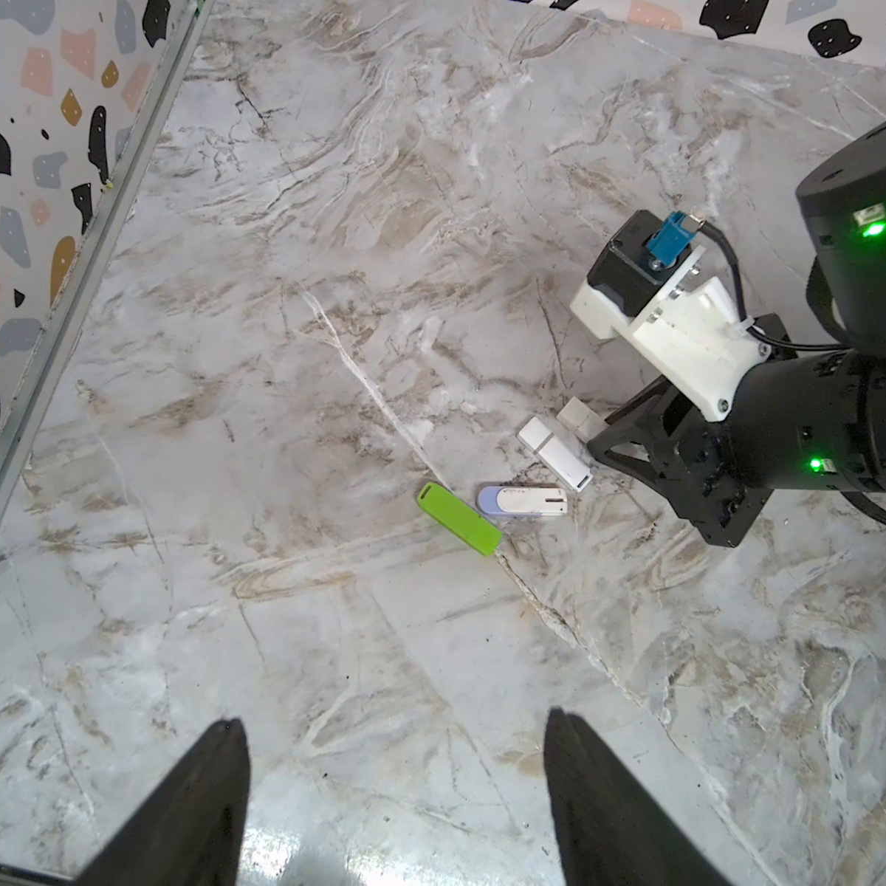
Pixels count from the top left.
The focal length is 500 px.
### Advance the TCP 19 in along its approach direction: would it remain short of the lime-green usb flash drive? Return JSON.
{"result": false}

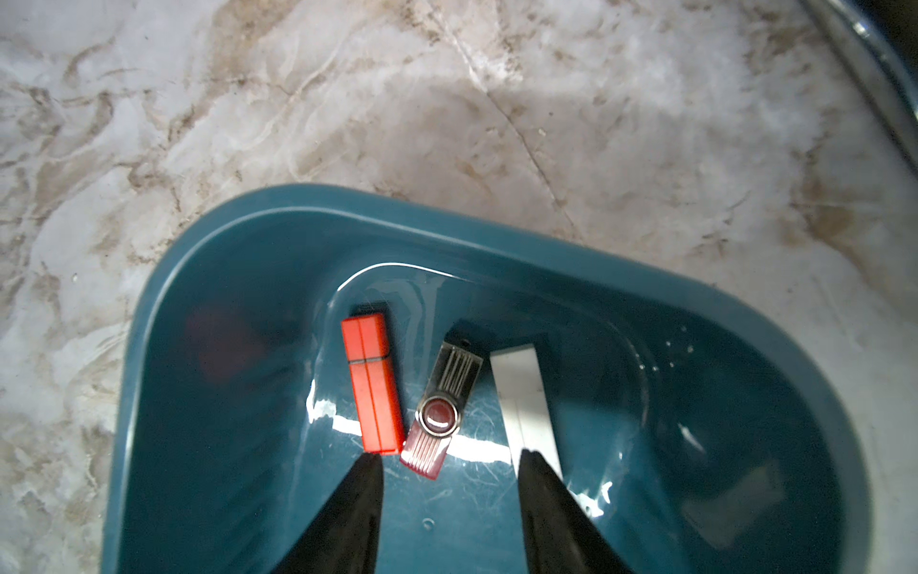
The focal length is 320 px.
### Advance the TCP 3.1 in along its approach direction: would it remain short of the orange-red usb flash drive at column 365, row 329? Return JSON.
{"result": false}

